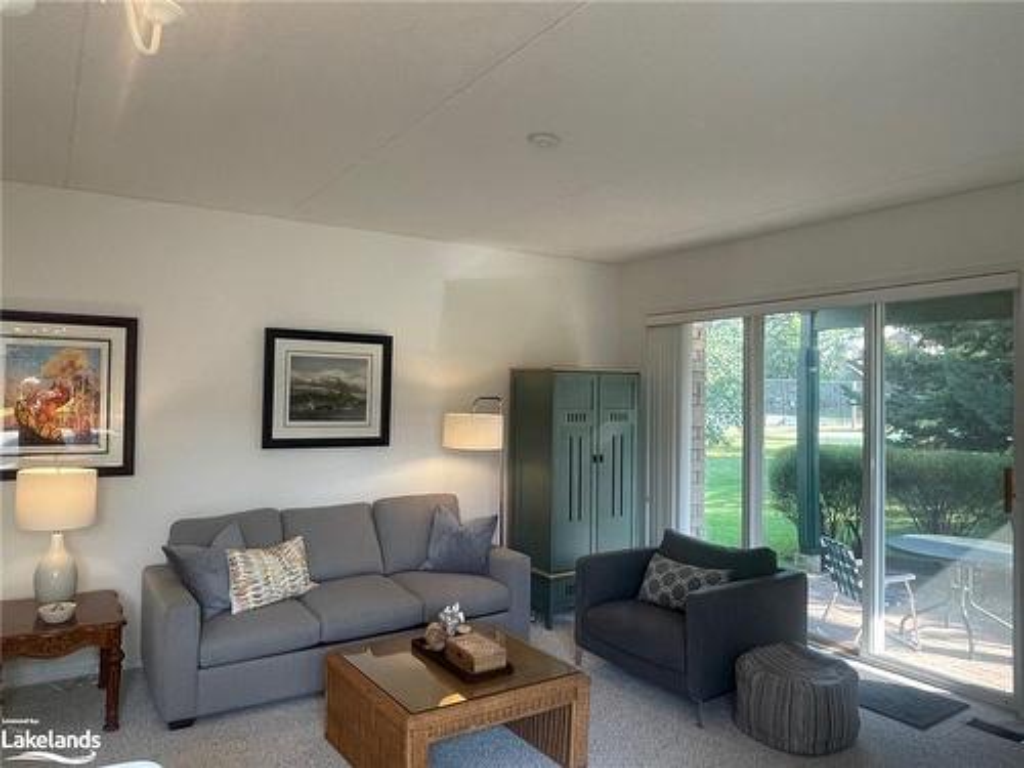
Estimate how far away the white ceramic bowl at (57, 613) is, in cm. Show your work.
Edges: (37, 613), (76, 608)
Physical span ≈ 17.7 cm
Span in pixels = sqrt((76 - 37)^2 + (613 - 608)^2) = 39 px
Focal length ≈ 700 px
Distance = focal length * physical span / span in pixels = 700 * 17.7 / 39 = 317.7 cm
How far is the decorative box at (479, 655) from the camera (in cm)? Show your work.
Edges: (444, 653), (507, 653)
Physical span ≈ 25.8 cm
Span in pixels = 507 - 444 = 63 px
Distance = focal length * physical span / span in pixels = 700 * 25.8 / 63 = 286.7 cm
